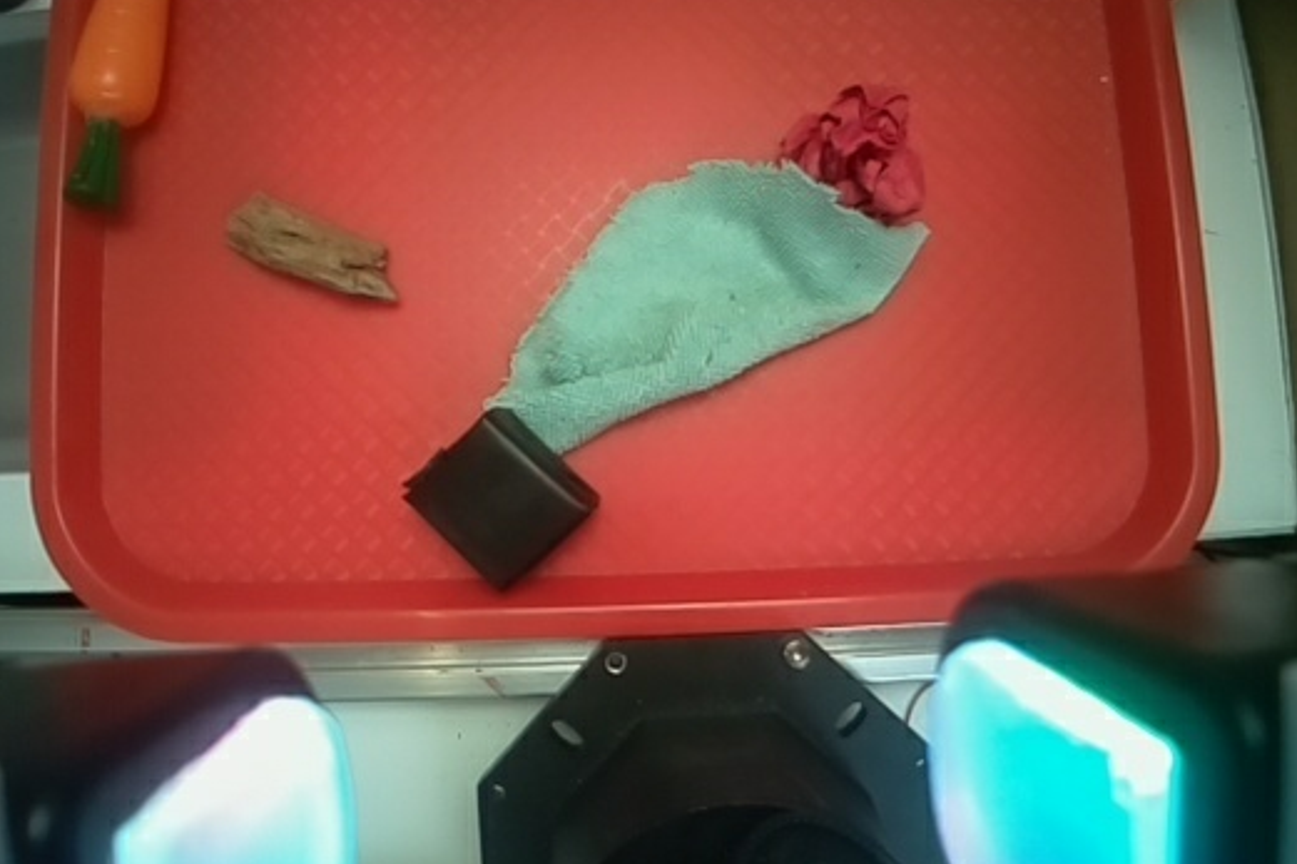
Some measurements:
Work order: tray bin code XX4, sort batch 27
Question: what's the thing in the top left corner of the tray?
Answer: It's an orange toy carrot with a green top.

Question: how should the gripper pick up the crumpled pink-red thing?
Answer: Gently, with a light grip

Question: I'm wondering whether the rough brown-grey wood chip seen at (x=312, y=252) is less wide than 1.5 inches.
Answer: yes

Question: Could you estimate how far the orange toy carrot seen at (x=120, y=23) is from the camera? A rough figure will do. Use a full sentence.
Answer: Seen from the camera, the orange toy carrot seen at (x=120, y=23) lies at a depth of 11 inches.

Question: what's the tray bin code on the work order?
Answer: Bin code XX4

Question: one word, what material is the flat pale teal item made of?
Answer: Fabric

